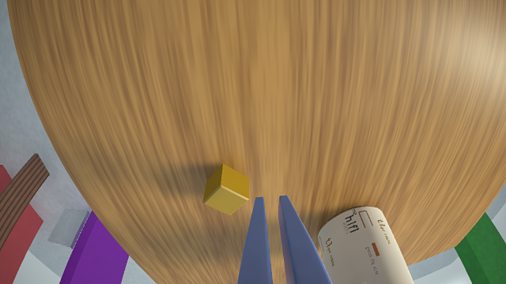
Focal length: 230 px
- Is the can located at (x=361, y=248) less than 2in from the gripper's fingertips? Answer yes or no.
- No
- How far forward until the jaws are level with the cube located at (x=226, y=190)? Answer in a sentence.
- I'd say 0.8in.
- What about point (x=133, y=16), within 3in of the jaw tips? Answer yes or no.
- No
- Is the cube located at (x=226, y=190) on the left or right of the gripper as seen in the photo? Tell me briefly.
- Left for the cube located at (x=226, y=190).
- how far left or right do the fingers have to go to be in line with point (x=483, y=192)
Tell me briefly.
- Just about 13.9in to the right.
